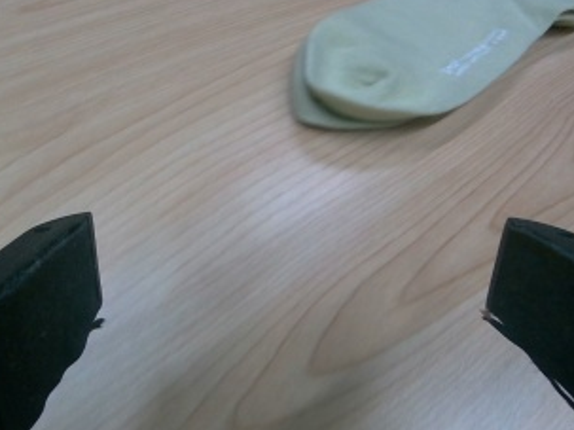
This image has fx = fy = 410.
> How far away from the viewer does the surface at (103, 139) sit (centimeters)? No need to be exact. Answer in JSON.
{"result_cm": 16}
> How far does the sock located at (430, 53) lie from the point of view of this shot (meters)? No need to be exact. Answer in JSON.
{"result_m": 0.21}
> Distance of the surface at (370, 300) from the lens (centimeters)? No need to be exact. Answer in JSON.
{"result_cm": 14}
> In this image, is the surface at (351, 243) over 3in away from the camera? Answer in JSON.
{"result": true}
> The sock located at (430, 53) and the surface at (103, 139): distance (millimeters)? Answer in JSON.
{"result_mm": 162}
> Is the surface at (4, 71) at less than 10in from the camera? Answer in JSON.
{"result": true}
